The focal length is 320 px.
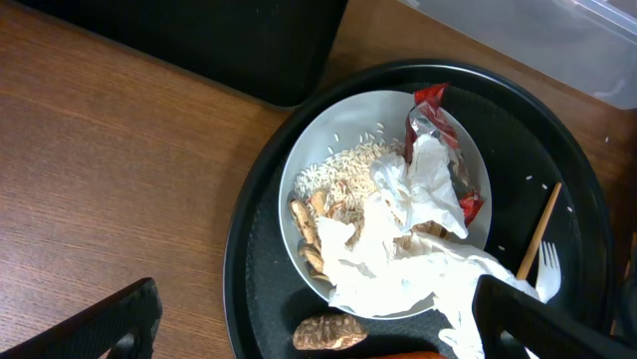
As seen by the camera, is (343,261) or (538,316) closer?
(538,316)

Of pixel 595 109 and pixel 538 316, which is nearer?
pixel 538 316

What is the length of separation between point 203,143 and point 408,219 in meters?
0.169

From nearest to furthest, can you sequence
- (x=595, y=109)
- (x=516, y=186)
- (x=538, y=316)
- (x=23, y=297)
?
(x=538, y=316), (x=23, y=297), (x=516, y=186), (x=595, y=109)

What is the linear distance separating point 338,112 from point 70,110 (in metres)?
0.204

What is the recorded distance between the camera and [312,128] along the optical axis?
0.260m

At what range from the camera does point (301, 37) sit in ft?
0.905

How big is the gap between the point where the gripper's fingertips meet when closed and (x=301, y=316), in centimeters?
18.7

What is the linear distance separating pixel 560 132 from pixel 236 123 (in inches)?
12.06

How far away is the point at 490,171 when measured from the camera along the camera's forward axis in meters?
0.308

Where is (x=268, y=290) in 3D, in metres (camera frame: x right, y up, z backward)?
(-0.041, -0.088, -0.261)

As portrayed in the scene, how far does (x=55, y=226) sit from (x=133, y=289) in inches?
8.22

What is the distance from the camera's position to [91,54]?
0.800 feet

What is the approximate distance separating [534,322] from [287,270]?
0.696 feet

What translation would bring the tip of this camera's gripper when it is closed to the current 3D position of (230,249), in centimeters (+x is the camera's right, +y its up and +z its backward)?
(-6.4, -1.6, -14.1)

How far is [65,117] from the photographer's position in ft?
0.783

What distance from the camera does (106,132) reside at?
0.244 metres

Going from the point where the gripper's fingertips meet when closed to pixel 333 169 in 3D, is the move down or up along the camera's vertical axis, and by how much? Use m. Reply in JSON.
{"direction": "up", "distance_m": 0.044}

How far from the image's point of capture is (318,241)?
10.22 inches

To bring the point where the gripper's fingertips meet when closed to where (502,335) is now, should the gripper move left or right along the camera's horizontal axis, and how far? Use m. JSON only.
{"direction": "right", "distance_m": 0.048}

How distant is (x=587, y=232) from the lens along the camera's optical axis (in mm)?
326

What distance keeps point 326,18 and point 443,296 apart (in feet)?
0.818

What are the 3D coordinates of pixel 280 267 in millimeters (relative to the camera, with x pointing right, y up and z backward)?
(-32, -70, -263)

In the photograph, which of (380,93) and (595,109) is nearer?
(380,93)

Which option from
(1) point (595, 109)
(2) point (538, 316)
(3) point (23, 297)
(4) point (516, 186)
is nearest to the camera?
(2) point (538, 316)

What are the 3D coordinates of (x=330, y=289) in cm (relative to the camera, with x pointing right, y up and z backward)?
(0.9, -8.7, -26.0)

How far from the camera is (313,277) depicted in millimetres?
259
